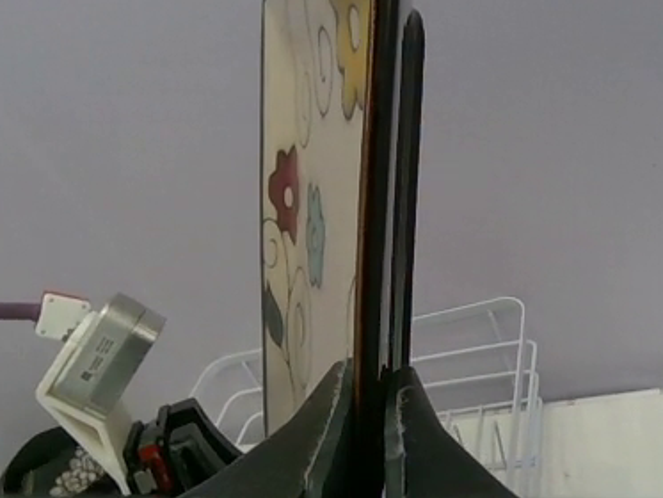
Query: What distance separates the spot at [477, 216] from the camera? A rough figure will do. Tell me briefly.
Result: The camera is 482 mm from the spot at [477, 216].
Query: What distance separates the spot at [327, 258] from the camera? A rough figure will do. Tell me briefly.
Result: The camera is 170 mm from the spot at [327, 258].
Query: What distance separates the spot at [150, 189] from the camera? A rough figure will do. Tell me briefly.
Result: The camera is 542 mm from the spot at [150, 189].
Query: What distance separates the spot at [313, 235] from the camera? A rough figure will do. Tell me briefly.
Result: The camera is 183 mm from the spot at [313, 235].
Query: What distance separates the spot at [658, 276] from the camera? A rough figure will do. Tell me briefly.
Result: The camera is 463 mm from the spot at [658, 276].
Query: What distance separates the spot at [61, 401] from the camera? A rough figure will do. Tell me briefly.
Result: The camera is 268 mm from the spot at [61, 401].
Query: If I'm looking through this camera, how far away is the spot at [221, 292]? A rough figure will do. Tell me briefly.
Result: It's about 596 mm away.
